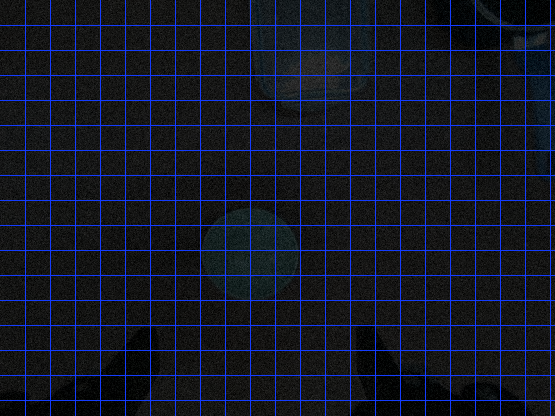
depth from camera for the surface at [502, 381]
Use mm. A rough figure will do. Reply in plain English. 566 mm or so.
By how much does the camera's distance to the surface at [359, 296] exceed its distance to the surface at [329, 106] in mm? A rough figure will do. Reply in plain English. The surface at [359, 296] is 114 mm farther back.
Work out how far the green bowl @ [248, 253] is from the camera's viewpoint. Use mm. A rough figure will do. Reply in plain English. Close to 510 mm.
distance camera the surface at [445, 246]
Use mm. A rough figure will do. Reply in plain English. Close to 514 mm.
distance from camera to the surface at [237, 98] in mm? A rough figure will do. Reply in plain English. Approximately 463 mm.
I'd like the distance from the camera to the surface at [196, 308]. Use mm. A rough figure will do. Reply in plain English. It's about 532 mm away.
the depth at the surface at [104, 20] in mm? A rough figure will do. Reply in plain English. About 440 mm.
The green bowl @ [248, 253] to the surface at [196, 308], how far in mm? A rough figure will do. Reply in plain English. Close to 128 mm.
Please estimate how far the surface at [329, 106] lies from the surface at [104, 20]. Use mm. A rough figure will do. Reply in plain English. Approximately 318 mm.
